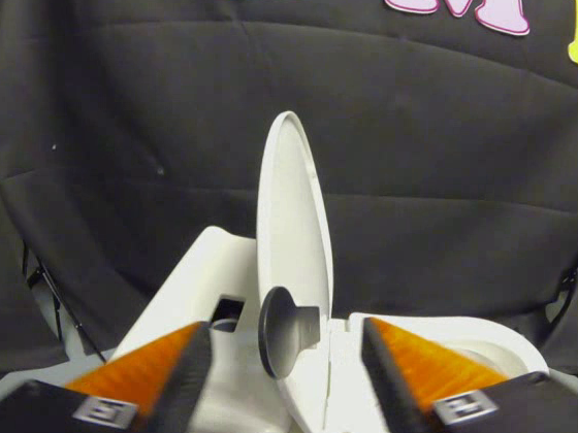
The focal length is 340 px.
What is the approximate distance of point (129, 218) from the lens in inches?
30.13

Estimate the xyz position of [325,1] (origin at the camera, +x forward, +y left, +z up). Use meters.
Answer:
(0.533, -0.073, 0.480)

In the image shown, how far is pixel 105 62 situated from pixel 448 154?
2.597ft

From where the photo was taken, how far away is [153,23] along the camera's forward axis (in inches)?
21.32

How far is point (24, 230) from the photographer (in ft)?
2.424

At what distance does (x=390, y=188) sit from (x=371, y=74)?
28.6 cm

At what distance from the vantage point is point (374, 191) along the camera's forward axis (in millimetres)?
727

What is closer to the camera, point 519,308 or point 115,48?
point 115,48

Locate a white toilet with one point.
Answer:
[238, 424]

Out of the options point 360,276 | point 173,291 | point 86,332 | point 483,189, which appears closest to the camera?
point 173,291

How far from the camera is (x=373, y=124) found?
2.157ft

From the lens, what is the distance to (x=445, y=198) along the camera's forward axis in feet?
2.424

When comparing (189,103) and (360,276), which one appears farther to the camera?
(360,276)

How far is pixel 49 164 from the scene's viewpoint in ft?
2.270

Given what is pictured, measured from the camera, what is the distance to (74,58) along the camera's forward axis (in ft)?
1.856

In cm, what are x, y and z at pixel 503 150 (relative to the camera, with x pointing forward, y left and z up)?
(67.7, -51.2, 17.1)

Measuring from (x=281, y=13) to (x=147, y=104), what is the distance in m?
0.348

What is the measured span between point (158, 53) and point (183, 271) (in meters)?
0.507
